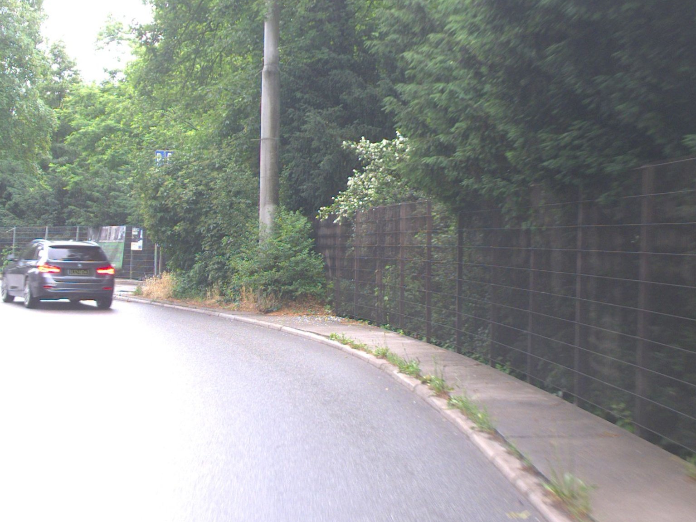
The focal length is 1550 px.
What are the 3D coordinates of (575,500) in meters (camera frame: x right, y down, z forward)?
(1.22, 1.28, 8.37)

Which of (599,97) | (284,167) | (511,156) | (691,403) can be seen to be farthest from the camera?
(284,167)

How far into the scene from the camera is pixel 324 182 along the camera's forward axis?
101 feet

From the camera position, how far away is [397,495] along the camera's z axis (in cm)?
926

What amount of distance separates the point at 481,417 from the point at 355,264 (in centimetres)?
1560

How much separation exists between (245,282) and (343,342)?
11116 mm

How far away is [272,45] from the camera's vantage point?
33.8 metres

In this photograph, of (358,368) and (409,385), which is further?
(358,368)

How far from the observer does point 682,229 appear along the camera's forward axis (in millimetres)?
10280

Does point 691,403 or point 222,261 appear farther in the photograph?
point 222,261

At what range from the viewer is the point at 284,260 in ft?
98.0

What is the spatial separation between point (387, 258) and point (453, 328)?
17.6ft

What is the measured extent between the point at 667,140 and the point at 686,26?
1.04m

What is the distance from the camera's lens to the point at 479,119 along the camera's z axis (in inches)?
588

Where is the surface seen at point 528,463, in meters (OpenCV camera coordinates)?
(1.18, 1.32, 10.24)

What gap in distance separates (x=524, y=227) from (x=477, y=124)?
1504mm

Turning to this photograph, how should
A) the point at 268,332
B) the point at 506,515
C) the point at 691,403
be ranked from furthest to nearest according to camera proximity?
the point at 268,332 > the point at 691,403 > the point at 506,515

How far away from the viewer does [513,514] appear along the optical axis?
342 inches

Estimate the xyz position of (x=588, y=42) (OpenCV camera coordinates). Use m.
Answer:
(1.68, -1.52, 10.90)

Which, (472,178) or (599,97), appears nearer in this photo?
(599,97)

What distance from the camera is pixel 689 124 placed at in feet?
35.2

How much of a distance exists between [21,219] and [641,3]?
56.0m

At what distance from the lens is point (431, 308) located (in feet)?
70.4
